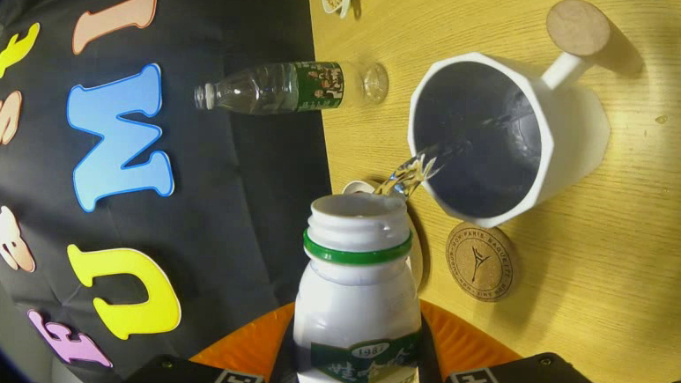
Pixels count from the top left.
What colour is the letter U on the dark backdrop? The letter U is yellow.
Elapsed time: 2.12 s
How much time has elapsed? The elapsed time is 2.12 s.
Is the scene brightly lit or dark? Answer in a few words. Brightly lit
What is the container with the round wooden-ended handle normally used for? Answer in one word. Drinking
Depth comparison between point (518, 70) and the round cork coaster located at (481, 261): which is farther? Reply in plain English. The farther one is the round cork coaster located at (481, 261).
